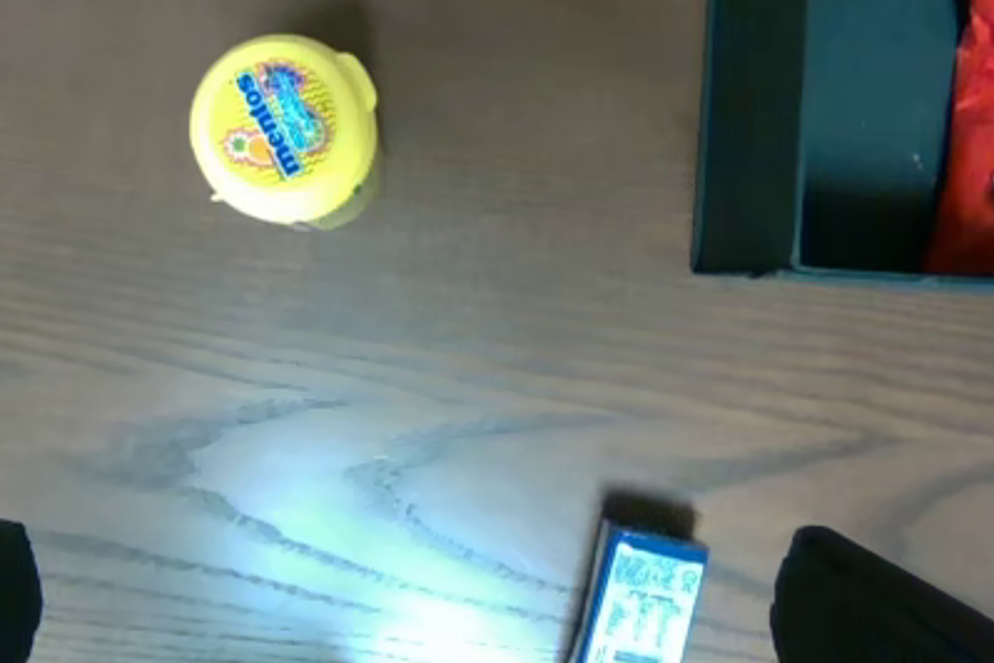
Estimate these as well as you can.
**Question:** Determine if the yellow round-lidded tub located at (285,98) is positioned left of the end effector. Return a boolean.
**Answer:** true

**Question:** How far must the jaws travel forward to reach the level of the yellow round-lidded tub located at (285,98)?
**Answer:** approximately 17 cm

